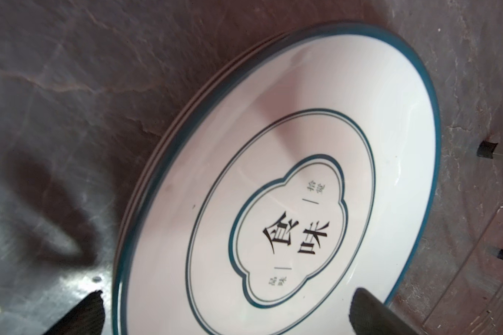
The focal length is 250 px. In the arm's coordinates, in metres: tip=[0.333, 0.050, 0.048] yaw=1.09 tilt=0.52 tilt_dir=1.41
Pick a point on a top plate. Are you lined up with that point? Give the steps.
Top plate: pixel (276, 214)
Spot straight below the gripper: (204, 265)
Error right in the image ≈ 0.041 m
Error up in the image ≈ 0.012 m
Image right, in the arm's axes = (cos(yaw), sin(yaw)) = (cos(1.09), sin(1.09)) = (0.462, 0.887)
Image up, in the arm's axes = (-sin(yaw), cos(yaw)) = (-0.887, 0.462)
Move = error right × image right + error up × image up = 0.041 × (0.462, 0.887) + 0.012 × (-0.887, 0.462) = (0.008, 0.042) m
New position = tip + move = (0.333, 0.050) + (0.008, 0.042) = (0.341, 0.092) m
Distance to move = √(0.008² + 0.042²) = 0.043 m
Lined up (within 0.02 m)? 0.043 ≥ 0.02, so no
